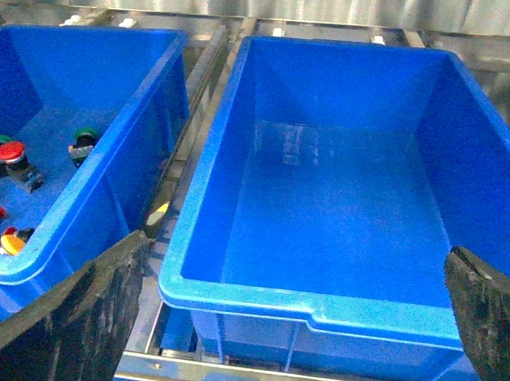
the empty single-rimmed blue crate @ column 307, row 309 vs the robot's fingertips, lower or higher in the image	lower
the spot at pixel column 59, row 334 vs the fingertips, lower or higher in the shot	lower
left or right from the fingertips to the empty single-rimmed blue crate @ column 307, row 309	right
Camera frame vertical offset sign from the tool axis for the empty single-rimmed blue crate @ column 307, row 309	down
